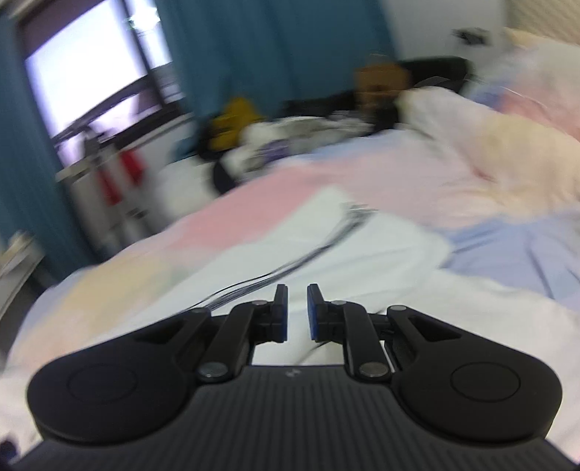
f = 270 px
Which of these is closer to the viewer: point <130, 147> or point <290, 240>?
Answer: Point <290, 240>.
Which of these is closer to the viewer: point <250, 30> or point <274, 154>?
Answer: Point <274, 154>.
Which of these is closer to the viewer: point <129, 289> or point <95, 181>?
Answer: Point <129, 289>.
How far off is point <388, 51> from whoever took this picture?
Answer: 1483 millimetres.
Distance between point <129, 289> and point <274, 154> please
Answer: 777 millimetres.
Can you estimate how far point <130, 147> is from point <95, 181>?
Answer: 484 millimetres.
